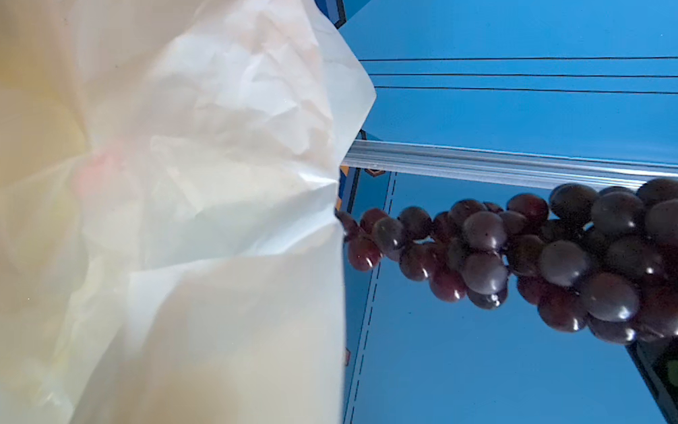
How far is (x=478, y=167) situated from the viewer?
3.352ft

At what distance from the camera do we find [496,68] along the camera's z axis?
0.81m

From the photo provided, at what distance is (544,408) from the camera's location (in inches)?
34.39

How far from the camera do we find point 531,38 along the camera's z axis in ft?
2.47

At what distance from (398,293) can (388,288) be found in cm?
2.0

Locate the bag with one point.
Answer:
(60, 210)

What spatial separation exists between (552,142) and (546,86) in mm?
155

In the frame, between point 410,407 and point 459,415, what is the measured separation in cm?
7.6

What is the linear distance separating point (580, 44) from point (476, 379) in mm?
520

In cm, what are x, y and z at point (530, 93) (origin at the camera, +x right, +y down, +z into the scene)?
(29.1, -18.4, 85.5)

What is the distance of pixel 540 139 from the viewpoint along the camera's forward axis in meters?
0.96

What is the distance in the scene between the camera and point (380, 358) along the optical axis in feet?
3.03

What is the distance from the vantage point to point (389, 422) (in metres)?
0.89

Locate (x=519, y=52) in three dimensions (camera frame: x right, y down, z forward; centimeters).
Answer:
(25.2, -22.5, 77.8)

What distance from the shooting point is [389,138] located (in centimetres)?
104.7
